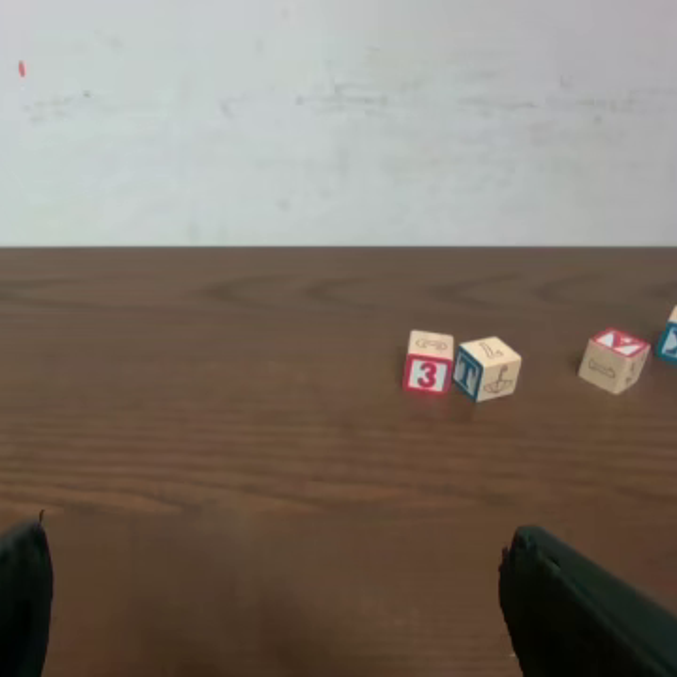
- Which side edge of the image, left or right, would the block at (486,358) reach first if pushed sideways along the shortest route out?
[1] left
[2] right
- 2
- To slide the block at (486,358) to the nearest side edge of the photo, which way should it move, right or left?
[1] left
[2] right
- 2
